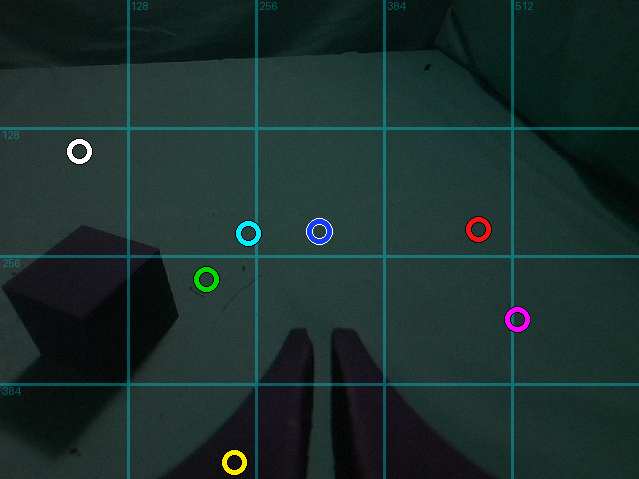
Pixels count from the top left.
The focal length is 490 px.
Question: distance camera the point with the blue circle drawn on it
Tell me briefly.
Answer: About 36.8 centimetres from the camera.

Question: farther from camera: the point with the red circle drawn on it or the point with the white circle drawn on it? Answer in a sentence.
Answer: Farther: the point with the white circle drawn on it

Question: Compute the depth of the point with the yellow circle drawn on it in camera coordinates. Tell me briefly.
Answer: Close to 6.4 centimetres.

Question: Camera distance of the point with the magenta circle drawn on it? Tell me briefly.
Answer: Estimated at 30.2 centimetres.

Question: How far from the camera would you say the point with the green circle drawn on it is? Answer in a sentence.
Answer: It's about 32.5 centimetres away.

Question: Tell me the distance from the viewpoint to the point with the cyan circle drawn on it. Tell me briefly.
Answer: Roughly 36.5 centimetres from the viewpoint.

